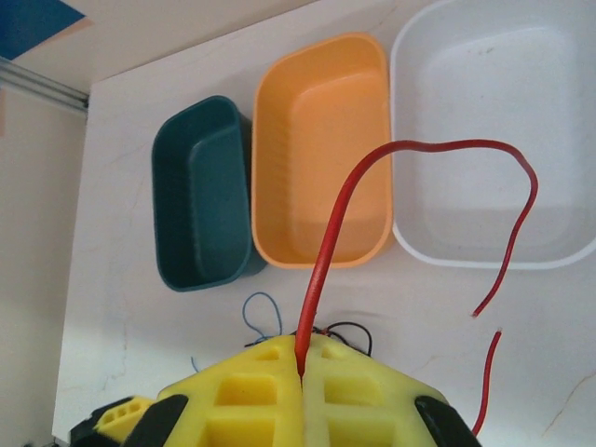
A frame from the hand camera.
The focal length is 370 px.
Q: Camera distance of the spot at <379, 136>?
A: 41.2 cm
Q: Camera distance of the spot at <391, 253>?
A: 39.7 cm
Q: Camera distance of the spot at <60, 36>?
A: 59.9 cm
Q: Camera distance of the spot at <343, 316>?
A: 41.8 cm
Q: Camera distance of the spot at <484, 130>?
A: 35.9 cm
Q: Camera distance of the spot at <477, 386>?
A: 34.0 cm
